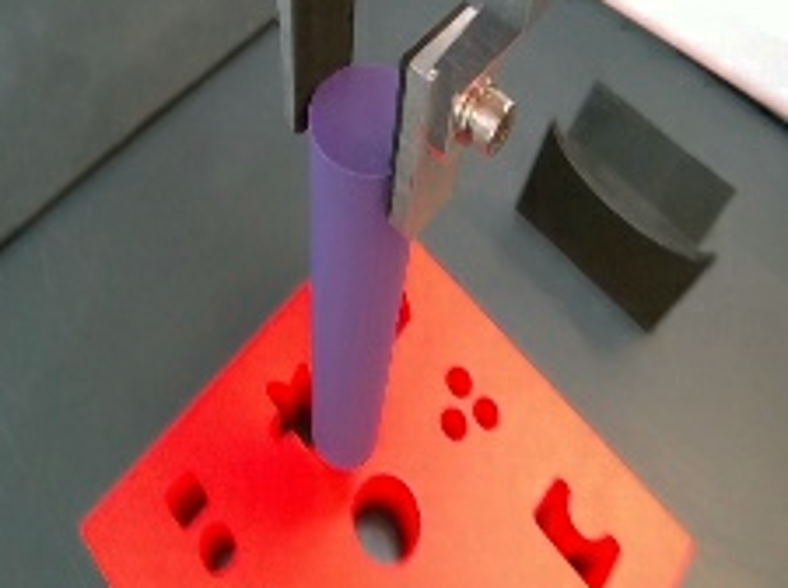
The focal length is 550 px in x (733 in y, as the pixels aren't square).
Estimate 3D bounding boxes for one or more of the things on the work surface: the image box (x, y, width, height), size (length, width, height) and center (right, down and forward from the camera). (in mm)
black curved block: [518, 88, 214, 241], [117, 113, 62], [176, -67, 427] mm

